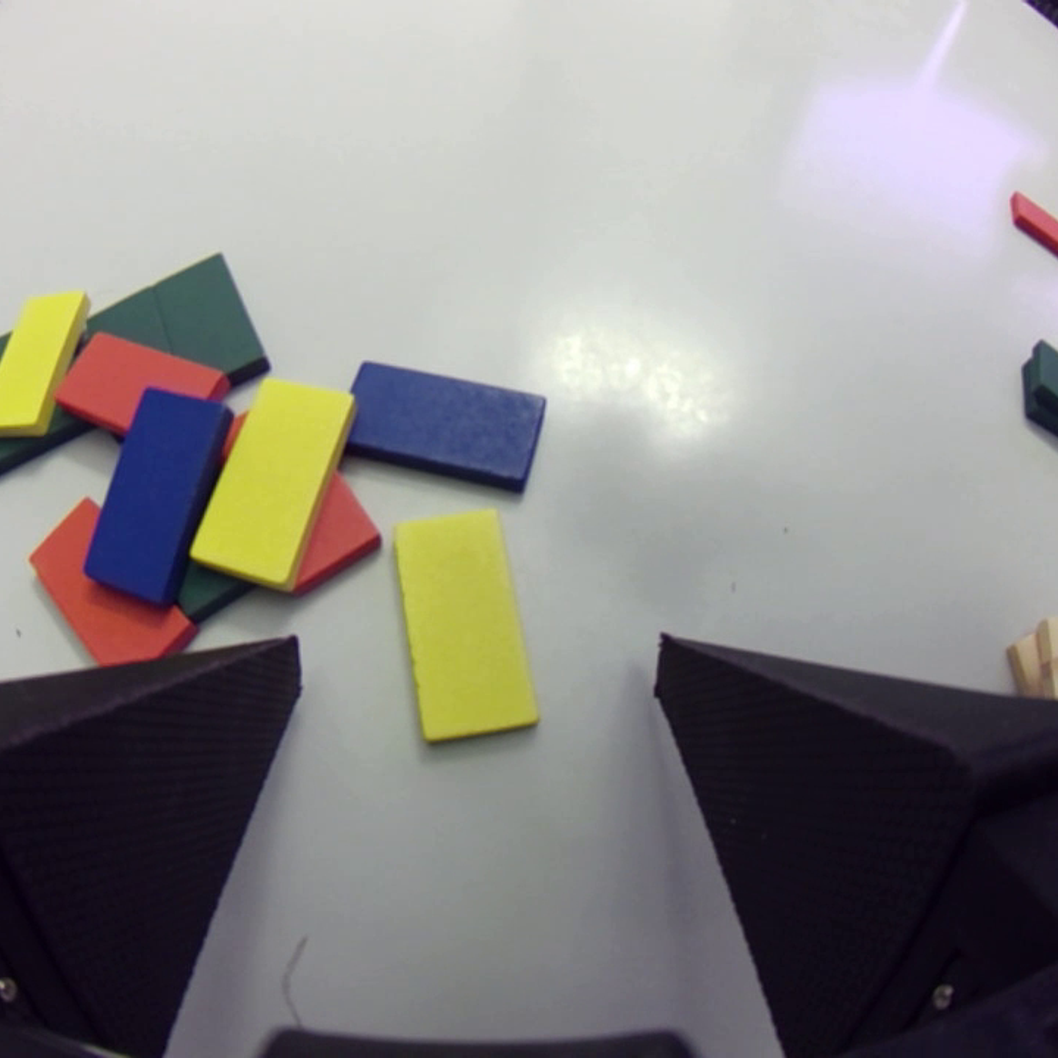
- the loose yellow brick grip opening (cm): 2.1
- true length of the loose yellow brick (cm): 4.2
